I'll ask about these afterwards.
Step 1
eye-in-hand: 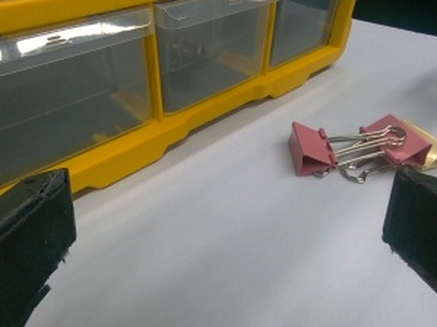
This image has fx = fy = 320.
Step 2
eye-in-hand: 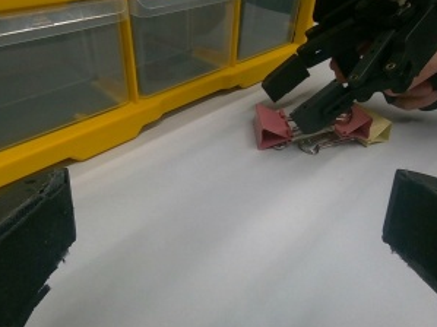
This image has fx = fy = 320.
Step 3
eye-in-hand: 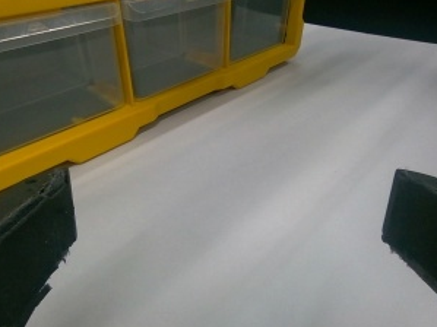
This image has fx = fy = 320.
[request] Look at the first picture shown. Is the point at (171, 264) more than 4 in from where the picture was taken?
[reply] yes
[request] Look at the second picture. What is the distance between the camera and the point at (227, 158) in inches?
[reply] 9.8 in
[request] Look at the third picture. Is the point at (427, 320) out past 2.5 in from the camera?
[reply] yes
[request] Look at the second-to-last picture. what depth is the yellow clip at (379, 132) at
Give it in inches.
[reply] 10.5 in
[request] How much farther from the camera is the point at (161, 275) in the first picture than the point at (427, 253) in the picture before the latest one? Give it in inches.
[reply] 3.8 in
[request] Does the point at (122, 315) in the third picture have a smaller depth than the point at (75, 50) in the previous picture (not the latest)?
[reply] yes
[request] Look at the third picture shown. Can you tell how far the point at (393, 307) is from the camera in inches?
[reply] 6.3 in
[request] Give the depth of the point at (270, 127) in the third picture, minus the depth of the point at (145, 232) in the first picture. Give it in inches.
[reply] 4.0 in
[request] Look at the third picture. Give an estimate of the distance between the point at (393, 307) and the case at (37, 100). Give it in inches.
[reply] 9.5 in
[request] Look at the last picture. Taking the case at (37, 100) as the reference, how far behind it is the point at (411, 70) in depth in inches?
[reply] 7.9 in
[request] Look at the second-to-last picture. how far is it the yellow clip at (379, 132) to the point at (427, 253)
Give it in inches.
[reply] 8.4 in
